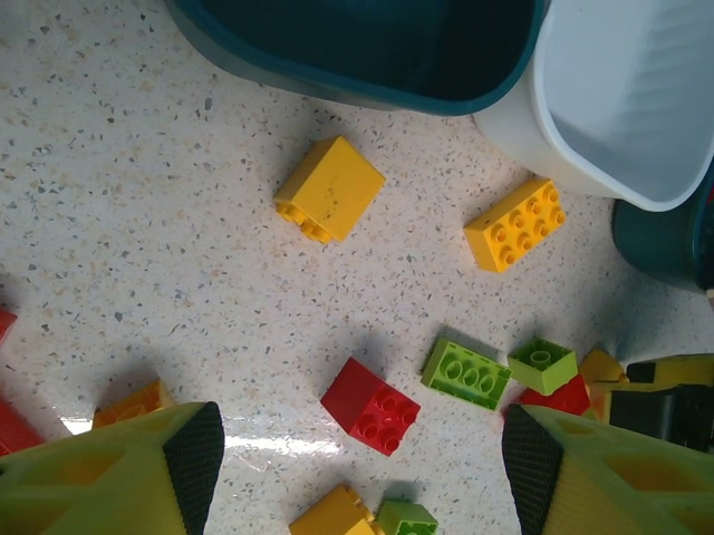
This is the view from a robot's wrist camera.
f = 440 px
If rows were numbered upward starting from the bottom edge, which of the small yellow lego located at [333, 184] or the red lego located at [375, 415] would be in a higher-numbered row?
the small yellow lego
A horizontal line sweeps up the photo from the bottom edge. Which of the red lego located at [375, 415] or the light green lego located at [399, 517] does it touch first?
the light green lego
